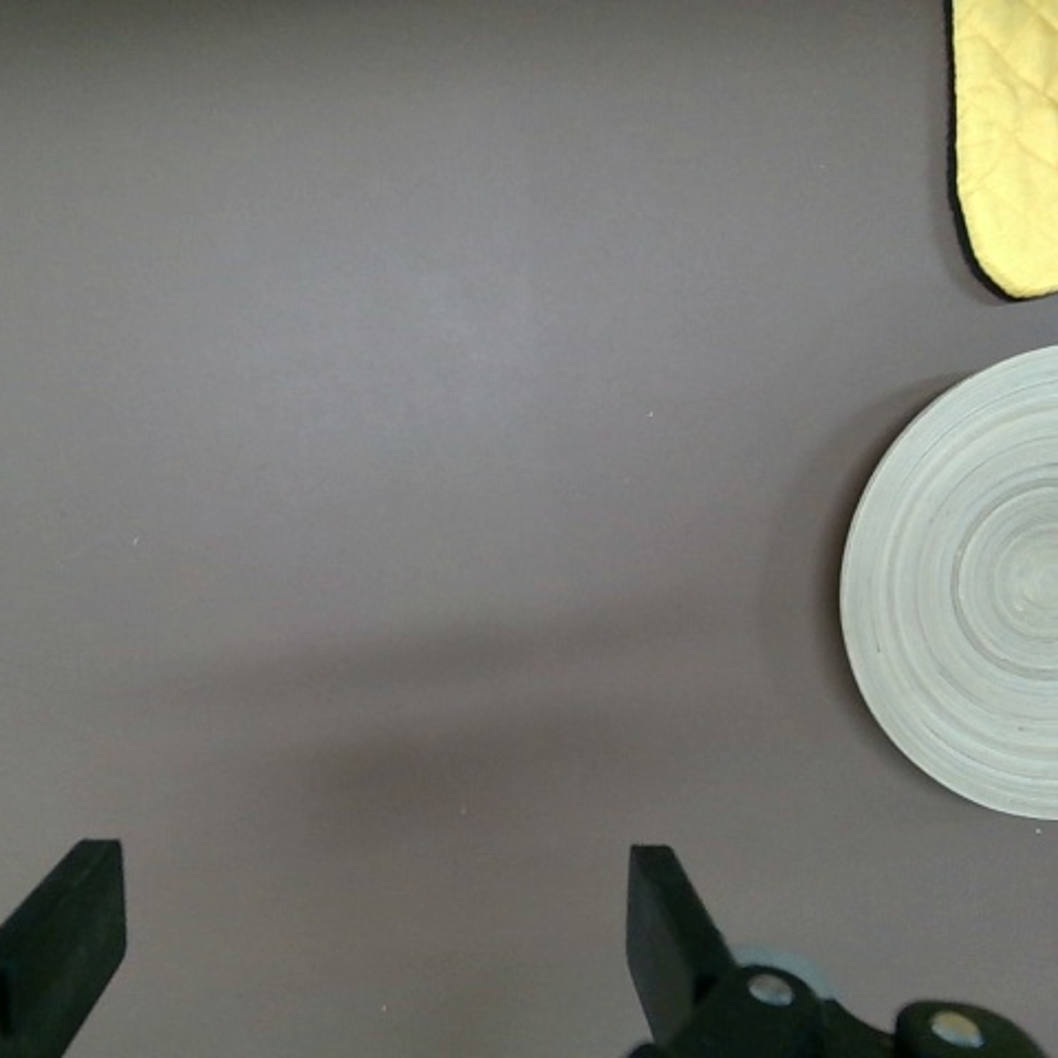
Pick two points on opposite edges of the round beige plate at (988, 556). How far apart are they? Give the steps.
Actual size ≈ 27.4 cm
Edge pixels: (987, 371), (987, 805)
Size in pixels = 805 - 371 = 434 px
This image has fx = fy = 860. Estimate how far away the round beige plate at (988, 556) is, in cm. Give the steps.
Depth = focal length · actual size / size in pixels = 860 · 27.4 / 434 = 54.3 cm
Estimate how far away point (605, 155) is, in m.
0.534
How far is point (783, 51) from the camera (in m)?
0.528
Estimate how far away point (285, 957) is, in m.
0.581
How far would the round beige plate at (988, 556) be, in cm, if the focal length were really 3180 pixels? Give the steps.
Depth = focal length · actual size / size in pixels = 3180 · 27.4 / 434 = 200.8 cm
